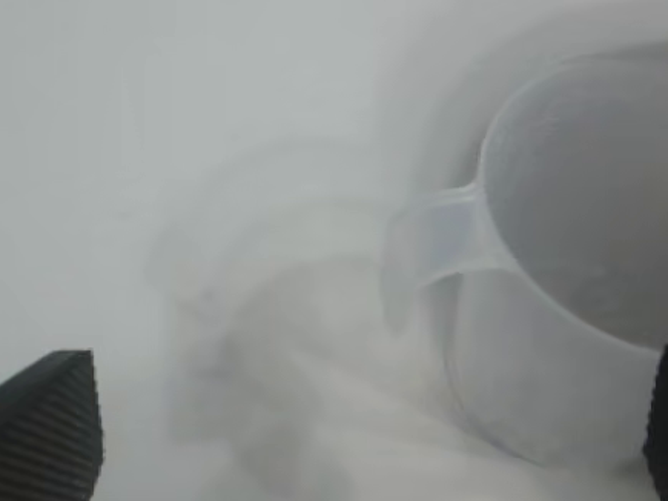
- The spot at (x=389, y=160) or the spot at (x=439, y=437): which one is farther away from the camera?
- The farther one is the spot at (x=389, y=160).
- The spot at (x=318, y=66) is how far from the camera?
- Roughly 30.0 centimeters from the viewpoint.
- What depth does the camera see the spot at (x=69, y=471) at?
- I'd say 11.7 centimeters.
